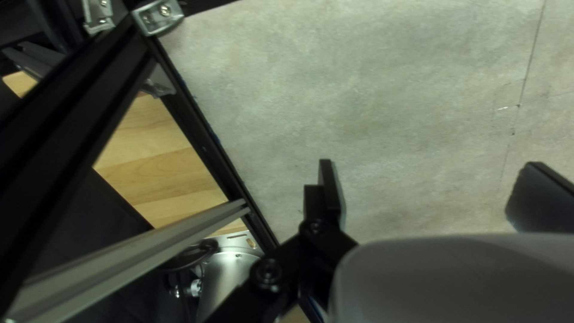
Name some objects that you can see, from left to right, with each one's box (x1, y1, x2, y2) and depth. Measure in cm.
black metal frame: [0, 16, 278, 314]; 15.1 cm
black metal frame: [27, 0, 87, 54]; 23.7 cm
silver metal bracket: [131, 0, 184, 36]; 25.0 cm
silver metal bracket: [141, 64, 176, 99]; 26.2 cm

